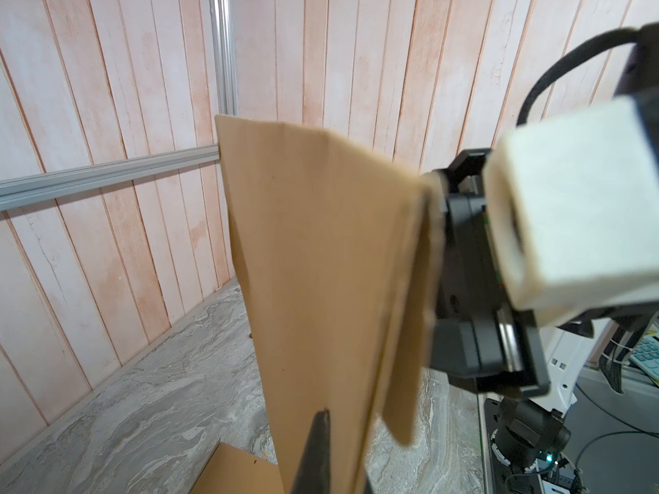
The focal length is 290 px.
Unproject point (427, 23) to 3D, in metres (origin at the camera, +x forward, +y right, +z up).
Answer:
(0.598, 0.197, 0.421)

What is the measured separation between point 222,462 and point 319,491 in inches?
20.10

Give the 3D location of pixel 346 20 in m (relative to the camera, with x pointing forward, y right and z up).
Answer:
(0.643, 0.037, 0.456)

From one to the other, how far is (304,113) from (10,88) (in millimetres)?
512

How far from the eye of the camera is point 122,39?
0.541m

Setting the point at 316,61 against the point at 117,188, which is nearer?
the point at 117,188

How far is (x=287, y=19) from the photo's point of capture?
678 millimetres

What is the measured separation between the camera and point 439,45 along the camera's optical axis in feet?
1.983

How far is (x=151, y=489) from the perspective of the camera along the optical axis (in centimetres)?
42.6

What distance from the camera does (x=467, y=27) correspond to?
1.900ft

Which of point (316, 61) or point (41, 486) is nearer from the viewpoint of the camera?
point (41, 486)

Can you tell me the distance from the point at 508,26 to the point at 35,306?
3.135ft

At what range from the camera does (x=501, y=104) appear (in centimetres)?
60.3

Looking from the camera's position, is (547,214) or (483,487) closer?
(547,214)

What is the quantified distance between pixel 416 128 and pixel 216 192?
546mm

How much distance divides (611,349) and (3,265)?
1.185m

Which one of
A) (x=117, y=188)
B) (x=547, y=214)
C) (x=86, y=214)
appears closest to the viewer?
(x=547, y=214)

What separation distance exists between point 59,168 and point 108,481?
1.537 ft

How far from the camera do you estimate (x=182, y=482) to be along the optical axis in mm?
436

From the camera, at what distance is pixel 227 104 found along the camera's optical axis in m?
0.768

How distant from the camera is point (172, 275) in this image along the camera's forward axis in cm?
72.8

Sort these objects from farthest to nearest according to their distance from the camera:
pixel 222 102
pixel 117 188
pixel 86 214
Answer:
pixel 222 102 → pixel 117 188 → pixel 86 214

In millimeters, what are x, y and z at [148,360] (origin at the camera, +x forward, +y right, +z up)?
(631, -393, -232)
